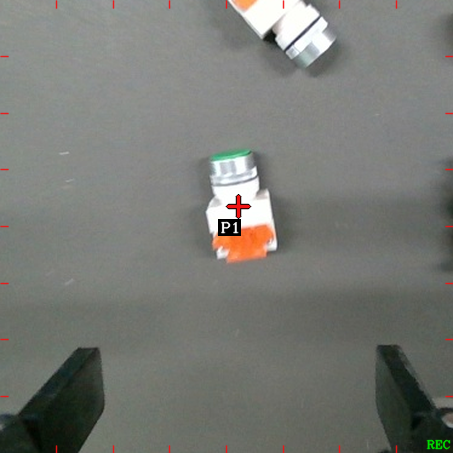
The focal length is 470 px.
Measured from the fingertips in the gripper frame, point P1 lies one centimetre left, five centimetres up and eleven centimetres forward.
